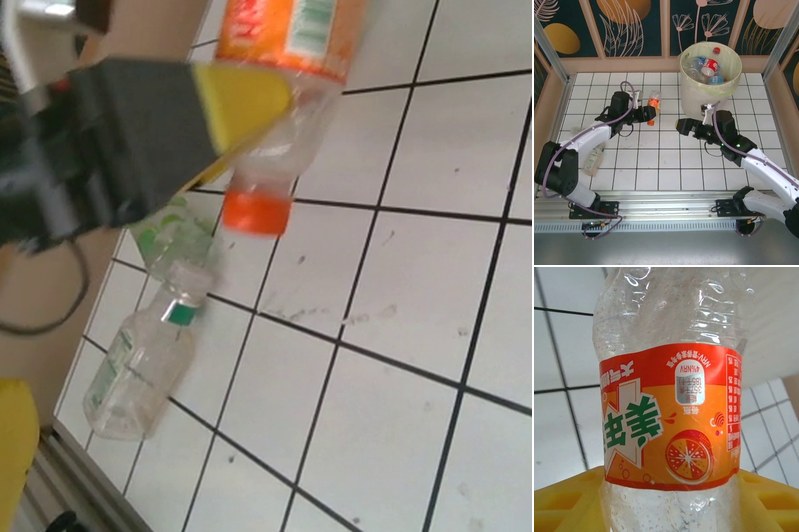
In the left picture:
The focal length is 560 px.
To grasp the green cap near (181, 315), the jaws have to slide left.
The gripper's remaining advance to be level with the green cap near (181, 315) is 12.8 inches.
